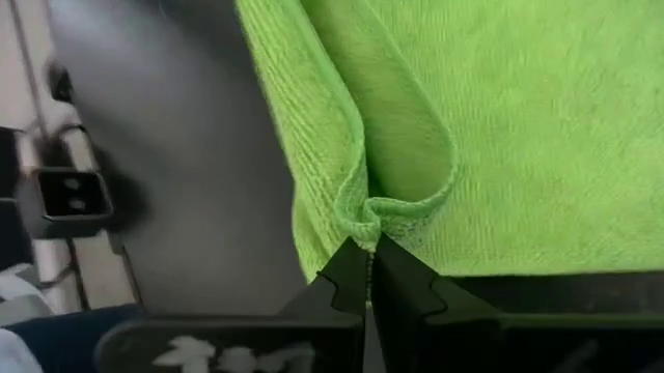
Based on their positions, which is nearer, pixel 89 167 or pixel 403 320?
pixel 403 320

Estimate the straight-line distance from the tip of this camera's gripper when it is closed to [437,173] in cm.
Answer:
5.4

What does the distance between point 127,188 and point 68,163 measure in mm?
61

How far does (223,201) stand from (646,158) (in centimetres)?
20.0

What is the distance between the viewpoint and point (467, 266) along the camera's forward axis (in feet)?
0.451

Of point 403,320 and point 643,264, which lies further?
point 643,264

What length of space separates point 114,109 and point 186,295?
16.4 centimetres

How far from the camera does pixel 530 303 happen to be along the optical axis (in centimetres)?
12.8

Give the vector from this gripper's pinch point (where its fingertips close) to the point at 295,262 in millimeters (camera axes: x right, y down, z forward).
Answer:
(-31, 21, 71)

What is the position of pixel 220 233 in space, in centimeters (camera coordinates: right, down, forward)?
(-7.0, 2.8, 20.6)

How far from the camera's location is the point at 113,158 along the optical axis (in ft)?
0.866

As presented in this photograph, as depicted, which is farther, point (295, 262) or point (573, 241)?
point (295, 262)

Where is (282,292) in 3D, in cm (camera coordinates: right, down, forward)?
(-2.8, 5.7, 18.2)

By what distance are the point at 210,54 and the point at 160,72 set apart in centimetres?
5.1

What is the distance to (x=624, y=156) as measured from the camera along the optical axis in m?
0.118

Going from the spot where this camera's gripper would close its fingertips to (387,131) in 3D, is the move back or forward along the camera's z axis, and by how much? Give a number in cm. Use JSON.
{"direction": "forward", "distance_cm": 3.7}

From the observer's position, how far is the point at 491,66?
140mm

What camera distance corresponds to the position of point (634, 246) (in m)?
0.115

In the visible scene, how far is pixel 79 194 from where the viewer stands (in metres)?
0.243

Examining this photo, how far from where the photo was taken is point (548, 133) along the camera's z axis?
12.9 centimetres

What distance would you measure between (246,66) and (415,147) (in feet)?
0.401

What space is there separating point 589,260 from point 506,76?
7.7 cm

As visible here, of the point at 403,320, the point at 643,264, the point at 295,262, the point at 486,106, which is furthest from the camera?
the point at 295,262

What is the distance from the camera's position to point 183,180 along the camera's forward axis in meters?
0.226

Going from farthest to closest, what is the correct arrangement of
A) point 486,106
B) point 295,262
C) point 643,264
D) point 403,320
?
point 295,262 → point 486,106 → point 643,264 → point 403,320

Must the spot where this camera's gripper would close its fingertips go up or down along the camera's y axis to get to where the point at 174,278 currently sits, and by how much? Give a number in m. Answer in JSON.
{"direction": "down", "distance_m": 0.042}

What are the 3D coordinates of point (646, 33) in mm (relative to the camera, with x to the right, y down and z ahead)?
(110, -54, 117)
